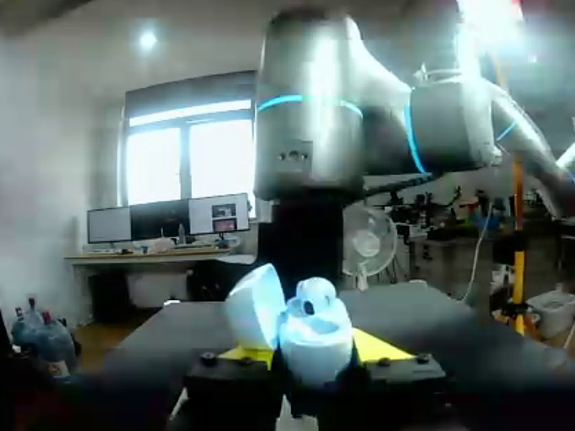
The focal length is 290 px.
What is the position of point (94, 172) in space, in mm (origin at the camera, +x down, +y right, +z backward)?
(-482, -2167, -2696)

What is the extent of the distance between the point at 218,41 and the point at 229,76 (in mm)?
572

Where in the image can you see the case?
[312,331]

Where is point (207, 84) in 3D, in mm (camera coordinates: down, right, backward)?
(-1401, -882, -2817)

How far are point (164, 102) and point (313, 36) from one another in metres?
3.16

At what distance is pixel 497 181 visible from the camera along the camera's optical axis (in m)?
2.66

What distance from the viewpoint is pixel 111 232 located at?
247.2 centimetres

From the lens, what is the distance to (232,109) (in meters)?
2.88

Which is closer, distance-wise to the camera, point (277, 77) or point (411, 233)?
point (277, 77)

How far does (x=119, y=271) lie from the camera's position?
266.2 centimetres

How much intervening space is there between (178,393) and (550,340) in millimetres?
1865

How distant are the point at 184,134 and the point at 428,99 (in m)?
3.03

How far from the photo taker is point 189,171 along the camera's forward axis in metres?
2.92

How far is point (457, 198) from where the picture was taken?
7.865 feet

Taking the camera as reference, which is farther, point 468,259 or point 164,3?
point 164,3

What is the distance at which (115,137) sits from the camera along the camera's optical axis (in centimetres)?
281.9

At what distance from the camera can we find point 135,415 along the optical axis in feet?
0.79
